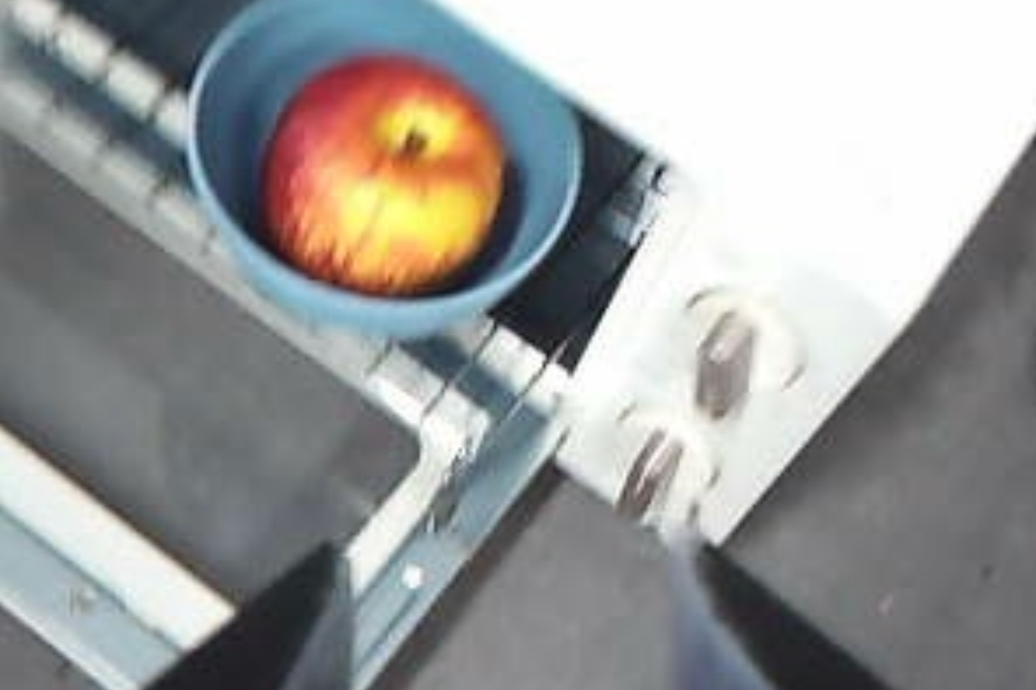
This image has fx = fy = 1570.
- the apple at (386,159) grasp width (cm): 6.8
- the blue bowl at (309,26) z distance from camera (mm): 491
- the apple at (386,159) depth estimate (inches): 18.0
